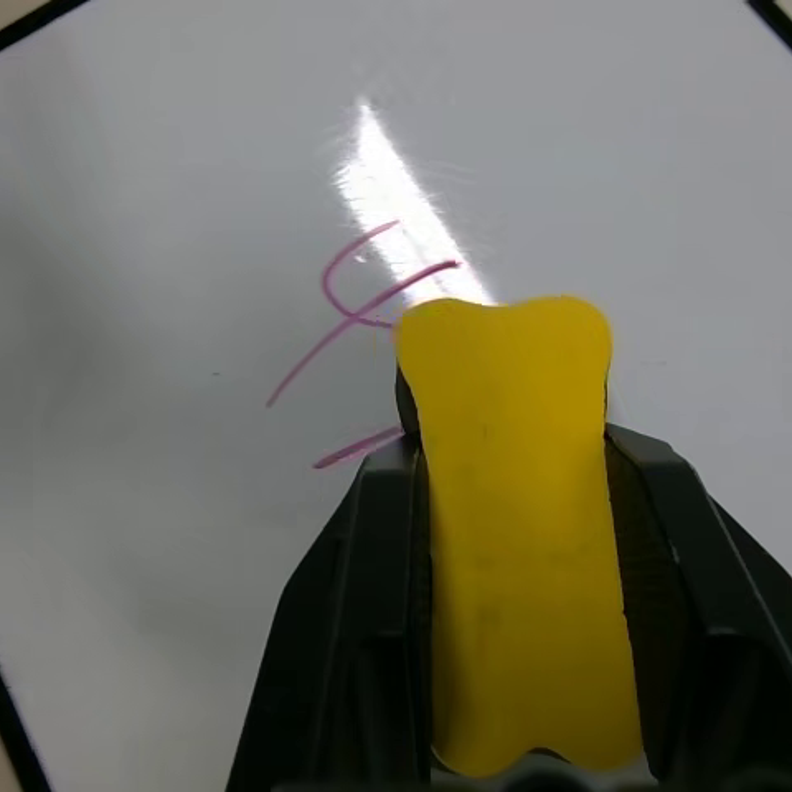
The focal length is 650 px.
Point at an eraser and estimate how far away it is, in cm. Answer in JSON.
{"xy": [513, 513], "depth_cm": 8.5}
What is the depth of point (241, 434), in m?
0.134
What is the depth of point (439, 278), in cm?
14.2
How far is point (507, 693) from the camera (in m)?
0.077
